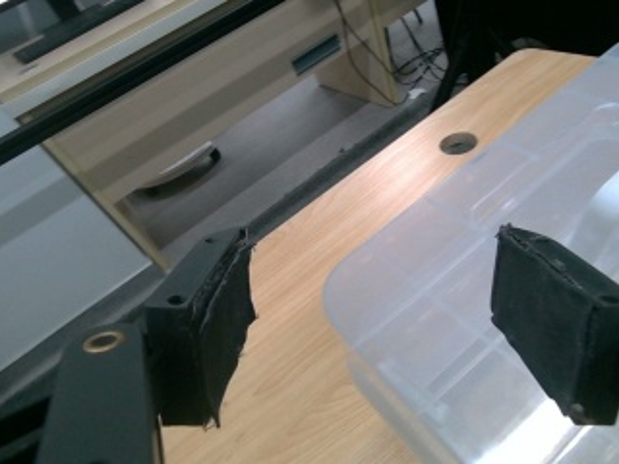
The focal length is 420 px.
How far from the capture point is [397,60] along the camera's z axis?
1.978 metres

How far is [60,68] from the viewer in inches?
44.86

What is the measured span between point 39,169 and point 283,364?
44.25 inches

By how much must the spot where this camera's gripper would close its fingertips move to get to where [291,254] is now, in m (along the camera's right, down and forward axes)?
(-0.037, 0.020, 0.405)

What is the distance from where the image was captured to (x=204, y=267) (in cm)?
8.3

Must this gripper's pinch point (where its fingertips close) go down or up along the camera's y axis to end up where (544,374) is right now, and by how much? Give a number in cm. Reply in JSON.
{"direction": "down", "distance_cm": 2.2}

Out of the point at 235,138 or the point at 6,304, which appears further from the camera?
the point at 235,138

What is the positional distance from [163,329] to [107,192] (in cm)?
144.5

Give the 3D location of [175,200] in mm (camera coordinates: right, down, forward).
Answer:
(-600, -144, 1910)

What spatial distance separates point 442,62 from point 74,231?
64.15 inches

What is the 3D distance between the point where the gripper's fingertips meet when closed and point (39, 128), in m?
0.997

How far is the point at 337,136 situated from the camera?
5.971ft

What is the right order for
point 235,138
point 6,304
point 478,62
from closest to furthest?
1. point 6,304
2. point 478,62
3. point 235,138

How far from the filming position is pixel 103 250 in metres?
1.404

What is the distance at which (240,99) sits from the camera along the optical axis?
1489 millimetres

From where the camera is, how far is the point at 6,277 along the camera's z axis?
1.272 m

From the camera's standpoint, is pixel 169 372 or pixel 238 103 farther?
pixel 238 103

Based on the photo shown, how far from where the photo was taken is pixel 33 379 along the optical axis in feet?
4.578

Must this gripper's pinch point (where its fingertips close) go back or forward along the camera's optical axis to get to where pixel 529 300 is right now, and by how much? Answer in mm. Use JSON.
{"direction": "back", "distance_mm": 25}

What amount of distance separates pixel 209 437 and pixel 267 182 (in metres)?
1.422

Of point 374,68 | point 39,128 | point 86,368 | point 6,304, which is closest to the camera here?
point 86,368

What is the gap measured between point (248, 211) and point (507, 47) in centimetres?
111.7

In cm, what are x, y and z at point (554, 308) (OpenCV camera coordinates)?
(4.7, 1.5, 7.9)

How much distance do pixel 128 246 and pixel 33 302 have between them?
32.1 cm

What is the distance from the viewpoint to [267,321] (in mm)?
456

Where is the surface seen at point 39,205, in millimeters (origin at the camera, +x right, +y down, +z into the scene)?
(-779, -76, 1244)

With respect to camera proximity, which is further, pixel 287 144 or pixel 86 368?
pixel 287 144
